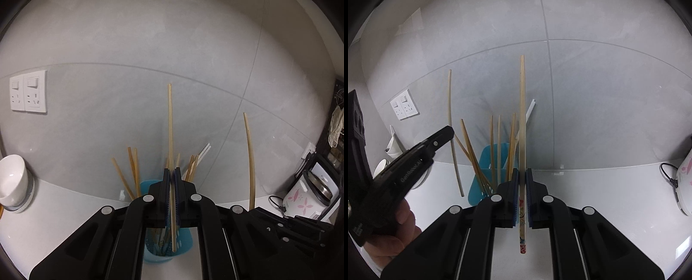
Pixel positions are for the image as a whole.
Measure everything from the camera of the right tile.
* **nearest to cam (the surface at column 536, row 44|the blue holder @ column 487, row 157):** surface at column 536, row 44
* **the surface at column 590, row 213 compared to the white counter @ column 605, row 189, nearer:** surface at column 590, row 213
* **the surface at column 560, row 154 z distance from camera (inches):** 13.1
* **nearest pick (the surface at column 506, row 198, the surface at column 542, row 142):** surface at column 506, row 198
* **depth of the surface at column 624, row 140 (inches):** 10.4
* **sensor-to-surface at column 467, row 83 distance (inches):** 9.3
